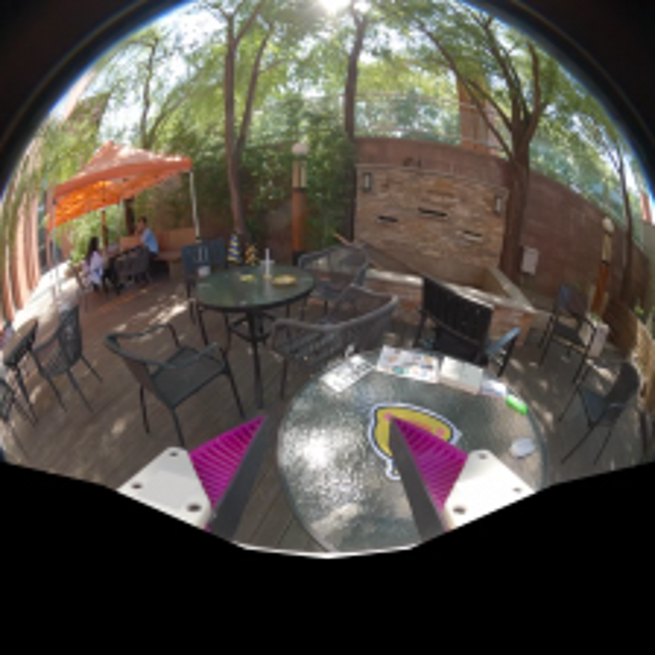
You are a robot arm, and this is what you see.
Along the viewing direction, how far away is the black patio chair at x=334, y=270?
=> Approx. 2695 mm
